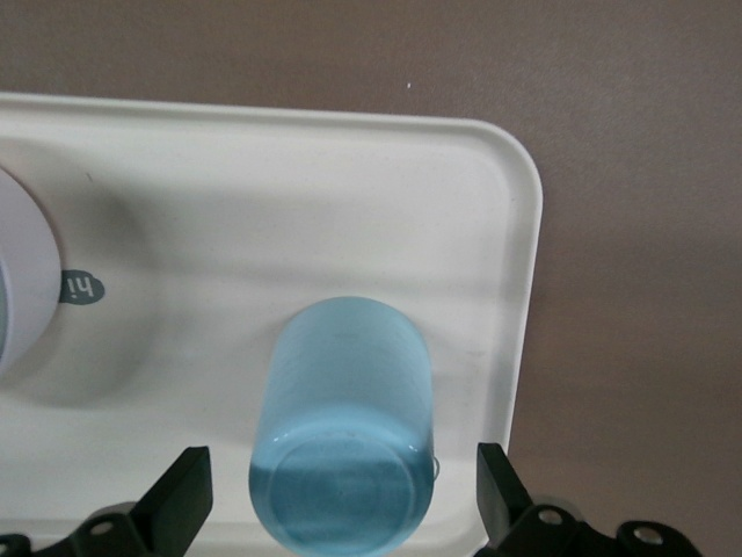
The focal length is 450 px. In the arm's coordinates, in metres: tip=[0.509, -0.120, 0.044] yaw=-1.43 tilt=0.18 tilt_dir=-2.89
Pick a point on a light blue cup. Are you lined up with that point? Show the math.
Light blue cup: at (341, 467)
Spot straight below the gripper: (346, 453)
Error right in the picture ≈ 0.001 m
Error up in the picture ≈ 0.020 m, after correcting for the viewing angle (in raw pixels, the point is below the landing spot)
Picture right, in the arm's axes = (cos(yaw), sin(yaw)) = (cos(-1.43), sin(-1.43)) = (0.140, -0.990)
Picture up, in the arm's axes = (-sin(yaw), cos(yaw)) = (0.990, 0.140)
Move = error right × picture right + error up × picture up = 0.001 × (0.140, -0.990) + 0.020 × (0.990, 0.140) = (0.020, 0.002) m
Goal = tip + move = (0.509, -0.120) + (0.020, 0.002) = (0.529, -0.118) m
Distance to move = √(0.020² + 0.002²) = 0.02010 m
Lined up (within 0.02 m)? 0.02010 ≥ 0.02, so no
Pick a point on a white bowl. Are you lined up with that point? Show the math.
White bowl: at (29, 254)
Spot straight below the gripper: (346, 453)
Error right in the picture ≈ -0.114 m
Error up in the picture ≈ 0.074 m
Picture right, in the arm's axes = (cos(yaw), sin(yaw)) = (cos(-1.43), sin(-1.43)) = (0.140, -0.990)
Picture up, in the arm's axes = (-sin(yaw), cos(yaw)) = (0.990, 0.140)
Move = error right × picture right + error up × picture up = -0.114 × (0.140, -0.990) + 0.074 × (0.990, 0.140) = (0.057, 0.123) m
Goal = tip + move = (0.509, -0.120) + (0.057, 0.123) = (0.566, 0.003) m
Distance to move = √(0.057² + 0.123²) = 0.136 m
Lined up (within 0.02 m)? 0.136 ≥ 0.02, so no
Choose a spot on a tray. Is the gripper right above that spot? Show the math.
Tray: at (217, 219)
Spot straight below the gripper: (346, 453)
Error right in the picture ≈ -0.054 m
Error up in the picture ≈ 0.080 m
Picture right, in the arm's axes = (cos(yaw), sin(yaw)) = (cos(-1.43), sin(-1.43)) = (0.140, -0.990)
Picture up, in the arm's axes = (-sin(yaw), cos(yaw)) = (0.990, 0.140)
Move = error right × picture right + error up × picture up = -0.054 × (0.140, -0.990) + 0.080 × (0.990, 0.140) = (0.072, 0.065) m
Goal = tip + move = (0.509, -0.120) + (0.072, 0.065) = (0.581, -0.055) m
Distance to move = √(0.072² + 0.065²) = 0.097 m
Lined up (within 0.02 m)? 0.097 ≥ 0.02, so no
